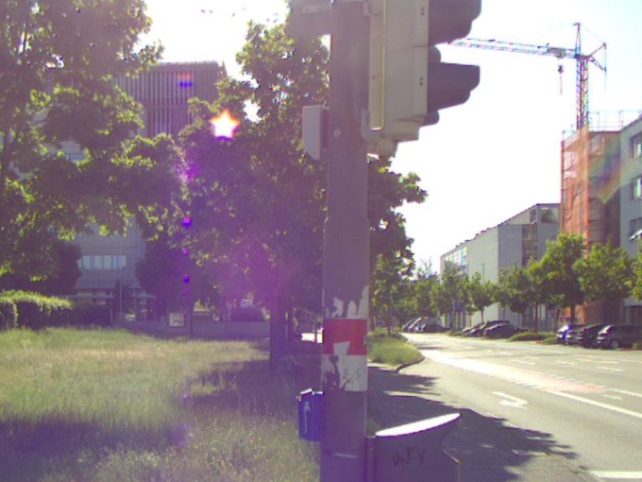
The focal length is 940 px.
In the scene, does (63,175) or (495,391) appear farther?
(495,391)

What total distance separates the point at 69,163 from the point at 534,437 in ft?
26.5

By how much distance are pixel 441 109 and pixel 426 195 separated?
18.7 metres

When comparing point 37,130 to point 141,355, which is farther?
point 141,355

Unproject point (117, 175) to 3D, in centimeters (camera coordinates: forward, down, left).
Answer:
(1609, -111, 355)

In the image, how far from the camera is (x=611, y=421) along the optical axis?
1636 centimetres

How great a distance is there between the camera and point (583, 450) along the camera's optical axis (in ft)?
41.7

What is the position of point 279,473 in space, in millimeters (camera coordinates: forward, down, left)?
(8428, 2037, 386)

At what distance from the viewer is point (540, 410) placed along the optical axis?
1815 centimetres

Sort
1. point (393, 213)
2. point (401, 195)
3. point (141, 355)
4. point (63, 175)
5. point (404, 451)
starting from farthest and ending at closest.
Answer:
point (141, 355)
point (393, 213)
point (401, 195)
point (63, 175)
point (404, 451)

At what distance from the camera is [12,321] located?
1879 inches

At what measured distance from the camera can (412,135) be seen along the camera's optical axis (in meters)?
4.28

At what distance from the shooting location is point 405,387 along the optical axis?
22.0 m

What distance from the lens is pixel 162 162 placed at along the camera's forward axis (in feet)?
53.3

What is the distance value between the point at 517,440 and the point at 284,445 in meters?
4.13

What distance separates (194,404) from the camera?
12.8m

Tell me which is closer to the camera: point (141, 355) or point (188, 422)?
point (188, 422)

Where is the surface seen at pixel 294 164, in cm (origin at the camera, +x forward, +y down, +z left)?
(2530, -193, 80)

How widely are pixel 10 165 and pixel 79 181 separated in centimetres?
217

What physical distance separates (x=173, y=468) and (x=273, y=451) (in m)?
1.62

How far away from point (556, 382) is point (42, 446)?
61.7 ft

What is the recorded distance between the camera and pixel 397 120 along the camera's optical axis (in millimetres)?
3910

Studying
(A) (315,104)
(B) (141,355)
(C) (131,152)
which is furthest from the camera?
(B) (141,355)
